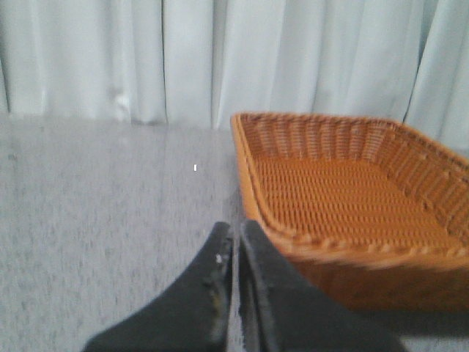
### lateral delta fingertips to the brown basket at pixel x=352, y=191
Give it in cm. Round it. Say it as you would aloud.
right fourteen centimetres

